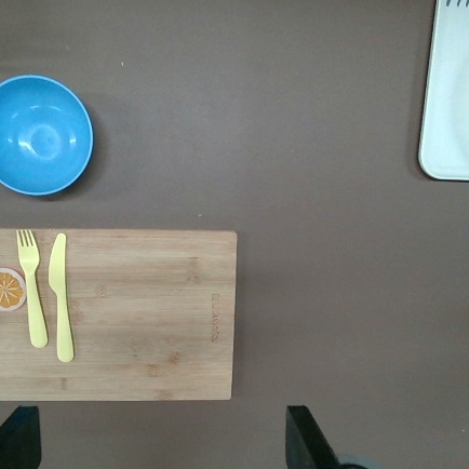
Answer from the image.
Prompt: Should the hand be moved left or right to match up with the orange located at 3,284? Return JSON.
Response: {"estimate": "left"}

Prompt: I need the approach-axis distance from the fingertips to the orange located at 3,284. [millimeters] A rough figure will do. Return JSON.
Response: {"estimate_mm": 381}

